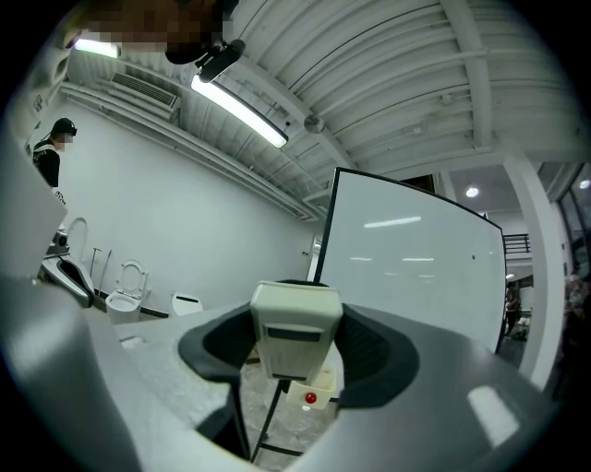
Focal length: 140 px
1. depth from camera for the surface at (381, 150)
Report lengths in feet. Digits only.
4.8
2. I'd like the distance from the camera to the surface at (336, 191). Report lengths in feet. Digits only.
1.7
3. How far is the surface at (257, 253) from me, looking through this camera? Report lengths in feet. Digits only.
8.4
